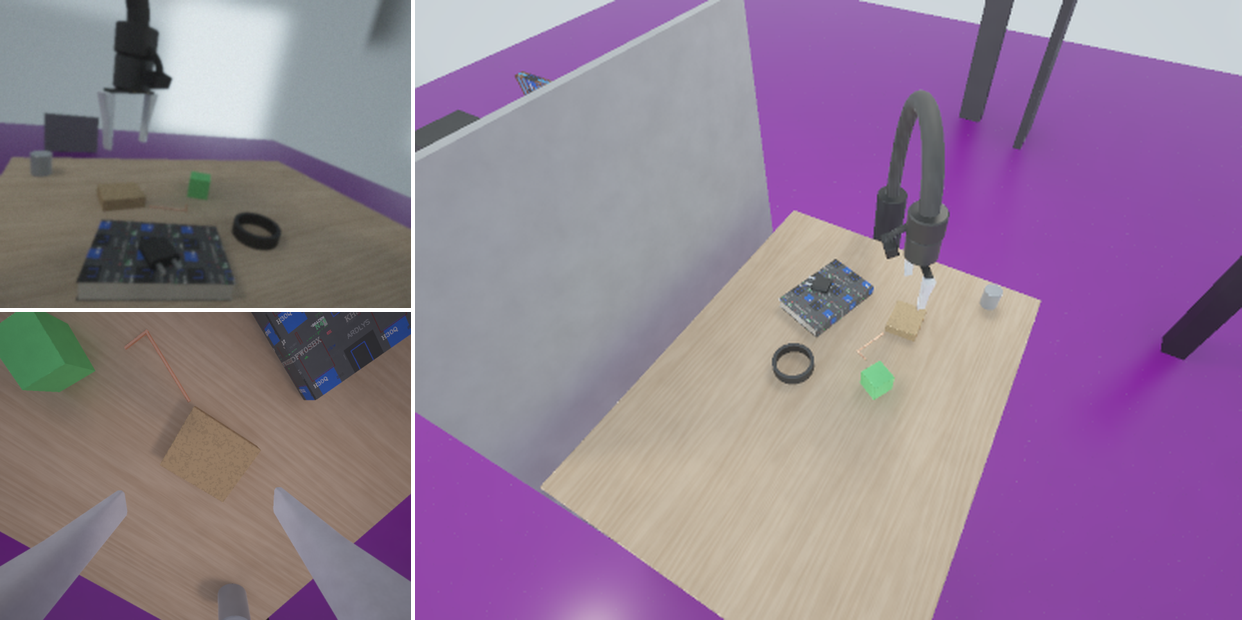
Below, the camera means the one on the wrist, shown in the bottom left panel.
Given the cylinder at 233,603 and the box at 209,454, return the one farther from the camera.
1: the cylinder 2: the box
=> 1
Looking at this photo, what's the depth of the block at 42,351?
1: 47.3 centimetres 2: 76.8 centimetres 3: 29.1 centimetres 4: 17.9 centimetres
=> 4
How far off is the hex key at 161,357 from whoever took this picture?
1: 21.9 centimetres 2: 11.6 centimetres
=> 1
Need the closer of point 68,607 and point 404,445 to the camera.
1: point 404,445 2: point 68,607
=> 1
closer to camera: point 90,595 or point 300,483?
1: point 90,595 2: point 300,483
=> 2
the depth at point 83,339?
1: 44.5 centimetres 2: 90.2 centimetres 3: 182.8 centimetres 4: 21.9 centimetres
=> 4
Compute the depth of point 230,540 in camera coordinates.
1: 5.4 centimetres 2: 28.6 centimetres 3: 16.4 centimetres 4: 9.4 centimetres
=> 2
